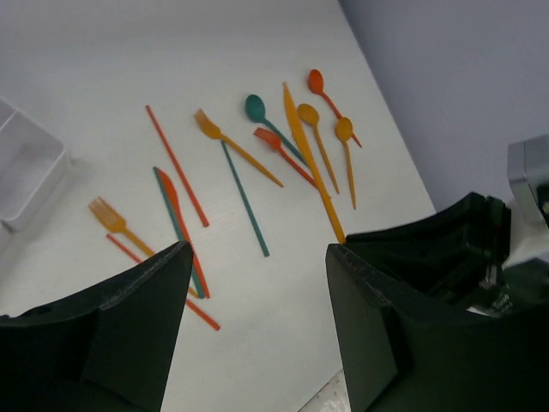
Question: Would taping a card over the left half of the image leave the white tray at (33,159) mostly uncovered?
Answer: No

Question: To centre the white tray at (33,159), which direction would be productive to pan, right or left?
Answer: Left

